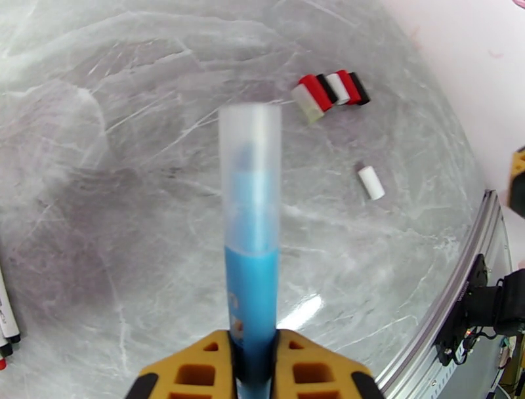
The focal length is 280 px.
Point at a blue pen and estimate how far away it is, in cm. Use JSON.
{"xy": [249, 126], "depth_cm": 5.8}
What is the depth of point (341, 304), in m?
0.224
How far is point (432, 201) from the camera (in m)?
0.303
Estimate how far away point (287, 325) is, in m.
0.202
